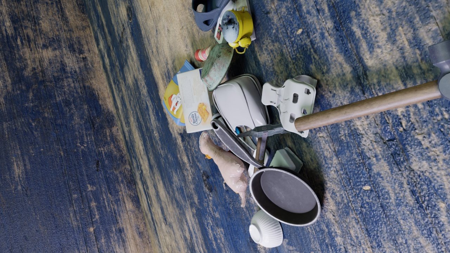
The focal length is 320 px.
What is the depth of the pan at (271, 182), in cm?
79.0
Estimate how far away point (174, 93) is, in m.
1.171
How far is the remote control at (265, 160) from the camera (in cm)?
94.6
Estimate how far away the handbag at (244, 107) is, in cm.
94.3
